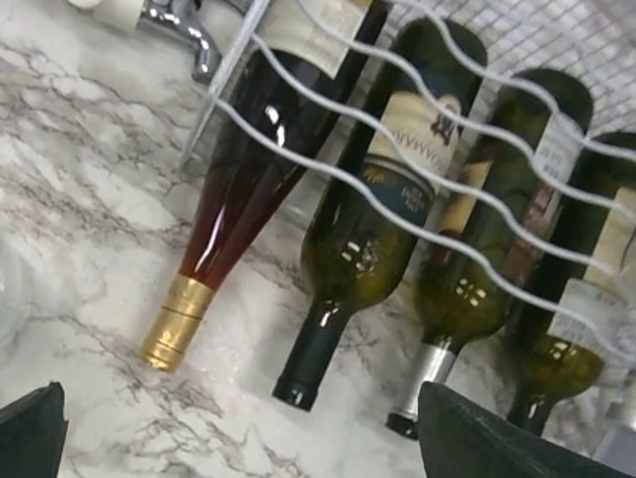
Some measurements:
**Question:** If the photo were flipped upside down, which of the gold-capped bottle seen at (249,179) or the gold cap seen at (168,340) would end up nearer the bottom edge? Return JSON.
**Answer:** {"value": "the gold-capped bottle"}

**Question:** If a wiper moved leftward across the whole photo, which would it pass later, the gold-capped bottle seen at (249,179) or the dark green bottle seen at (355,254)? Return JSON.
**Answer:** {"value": "the gold-capped bottle"}

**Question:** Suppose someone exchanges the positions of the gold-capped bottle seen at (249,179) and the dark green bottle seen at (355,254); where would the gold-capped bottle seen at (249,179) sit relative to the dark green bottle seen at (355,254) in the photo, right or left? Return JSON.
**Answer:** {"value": "right"}

